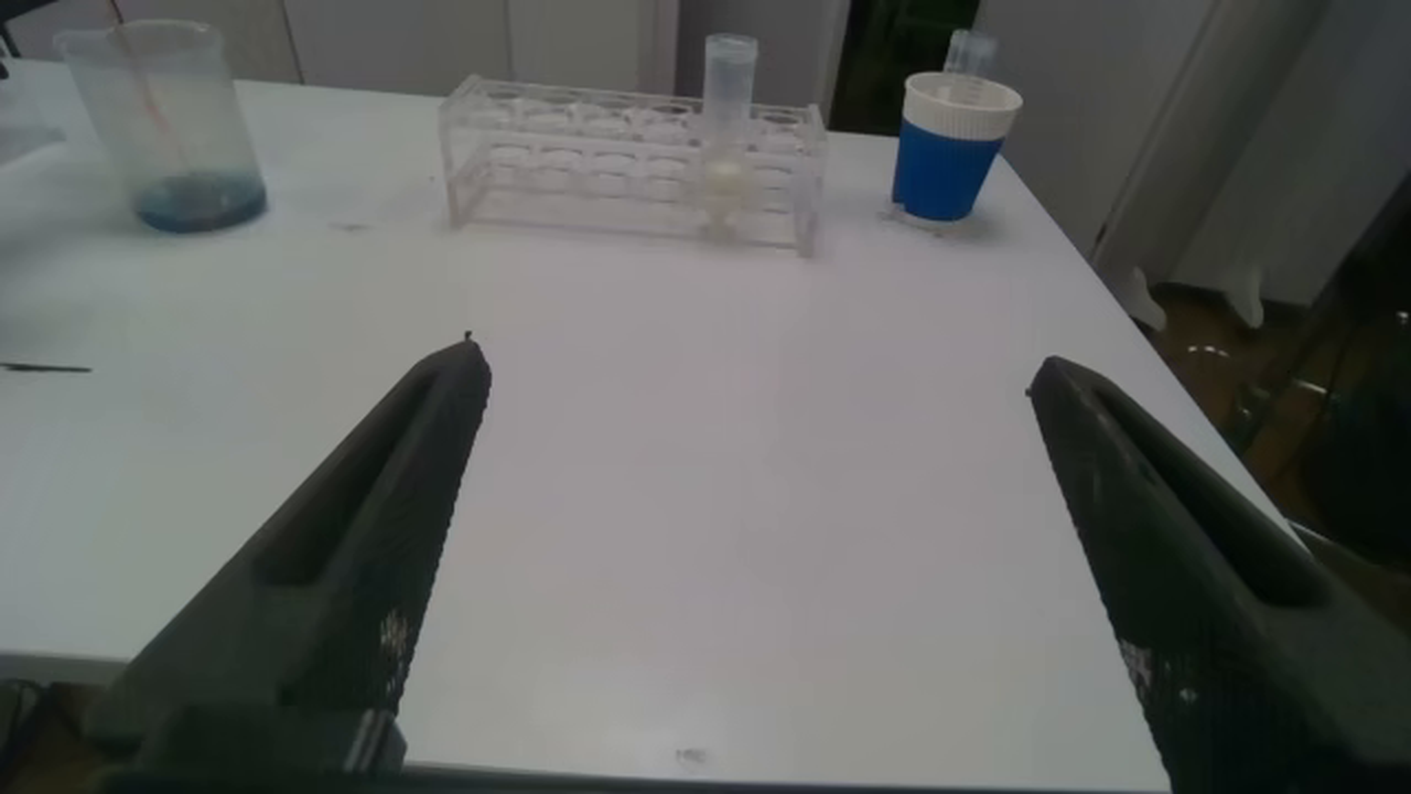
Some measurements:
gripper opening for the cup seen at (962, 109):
63 millimetres.
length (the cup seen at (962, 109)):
98 millimetres.
